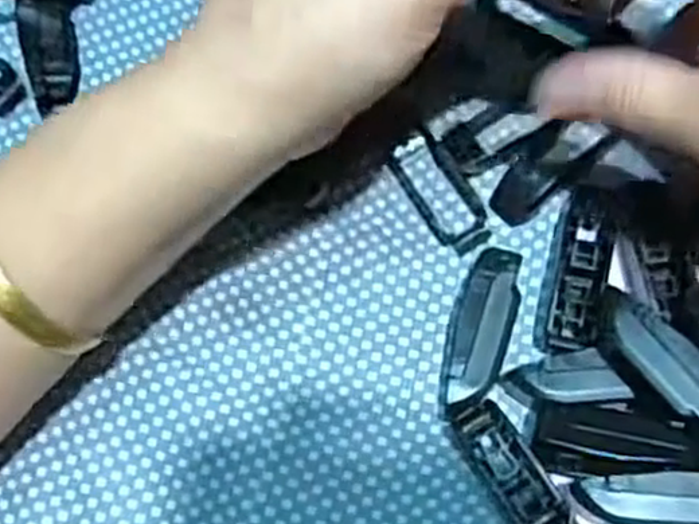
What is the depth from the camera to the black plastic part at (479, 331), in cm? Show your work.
Edges: (498, 249), (457, 414)
Real size across the line of sight ≈ 5.4 cm
Size in the image = √((498 - 457)² + (414 - 249)²) = 170 px
Focal length ≈ 960 px
Distance from the camera = focal length × real size / size in the image = 960 × 5.4 / 170 = 30.5 cm
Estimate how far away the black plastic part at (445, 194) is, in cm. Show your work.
Edges: (406, 144), (478, 247)
Real size across the line of sight ≈ 4.3 cm
Size in the image = √((478 - 406)² + (247 - 144)²) = 126 px
Distance from the camera = focal length × real size / size in the image = 960 × 4.3 / 126 = 32.8 cm
